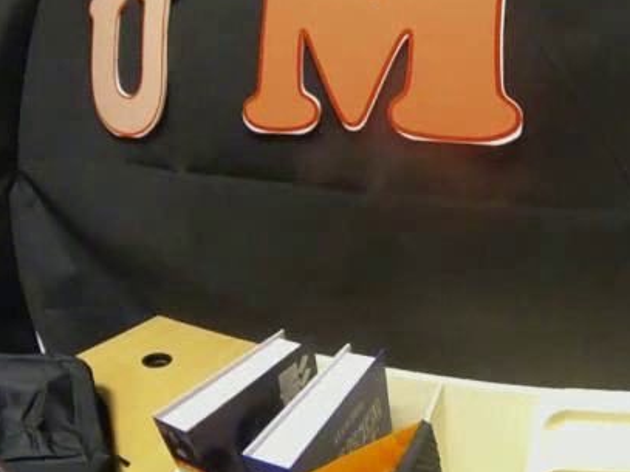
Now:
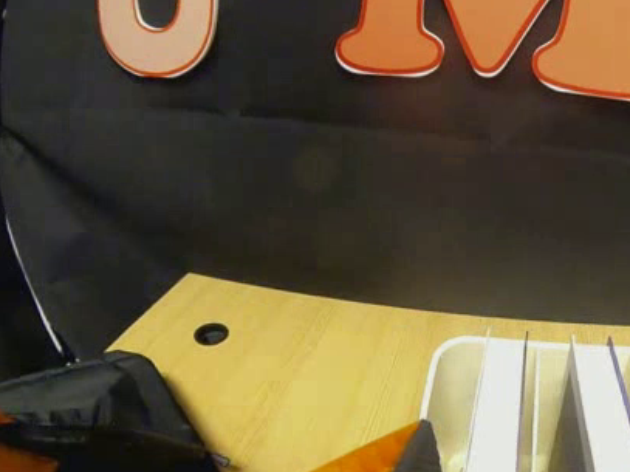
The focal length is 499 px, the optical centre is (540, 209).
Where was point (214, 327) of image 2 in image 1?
[161, 355]
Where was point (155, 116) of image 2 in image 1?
[129, 172]
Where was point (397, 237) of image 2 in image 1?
[306, 286]
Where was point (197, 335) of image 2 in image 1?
[144, 360]
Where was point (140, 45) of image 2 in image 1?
[118, 109]
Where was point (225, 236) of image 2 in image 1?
[180, 280]
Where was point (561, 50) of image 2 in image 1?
[410, 100]
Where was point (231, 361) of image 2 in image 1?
[168, 382]
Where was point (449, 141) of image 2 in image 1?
[335, 192]
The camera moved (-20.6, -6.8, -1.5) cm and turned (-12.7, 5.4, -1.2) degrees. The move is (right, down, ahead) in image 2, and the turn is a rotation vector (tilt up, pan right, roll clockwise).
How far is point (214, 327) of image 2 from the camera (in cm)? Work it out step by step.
Same point in image 1: (161, 355)
Lens distortion: too large to triangulate
Estimated depth ≈ 59.7 cm
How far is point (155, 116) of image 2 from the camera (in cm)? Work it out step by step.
Same point in image 1: (129, 172)
Lens distortion: too large to triangulate
Estimated depth ≈ 54.3 cm
